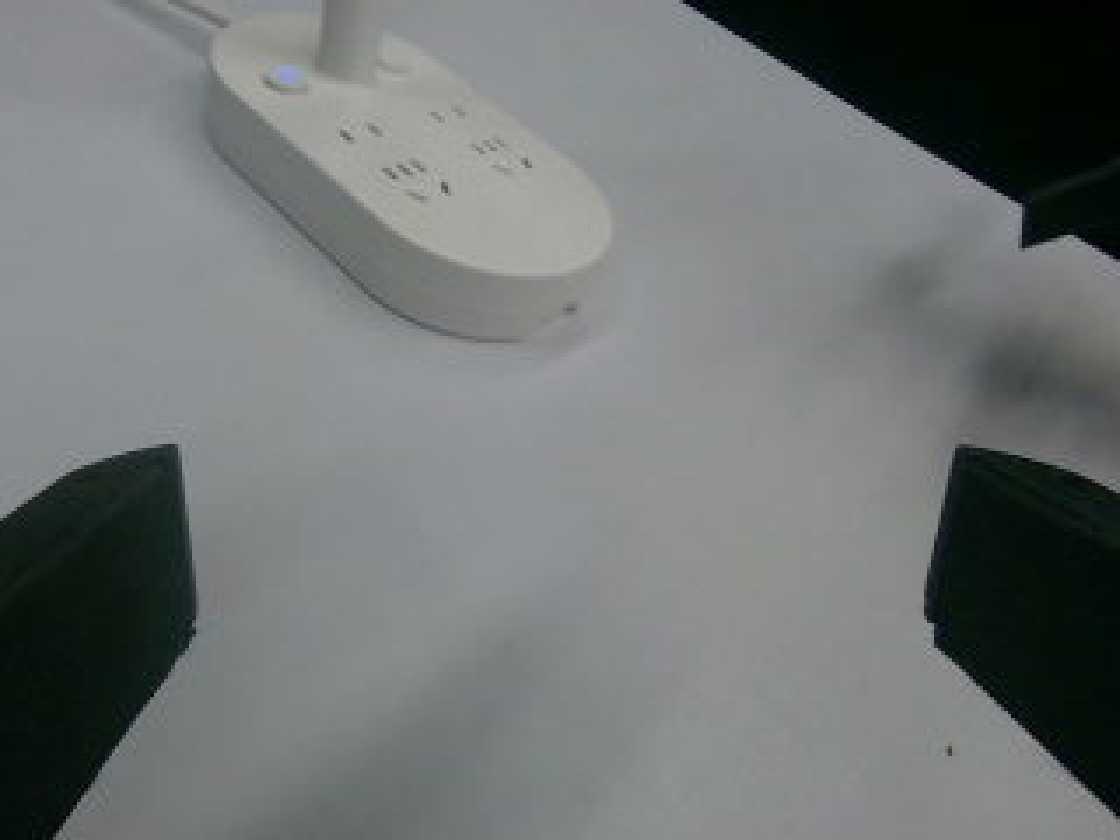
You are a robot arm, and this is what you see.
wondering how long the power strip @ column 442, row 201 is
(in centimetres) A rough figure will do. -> Roughly 17 centimetres.
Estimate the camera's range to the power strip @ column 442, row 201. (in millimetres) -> Roughly 259 millimetres.
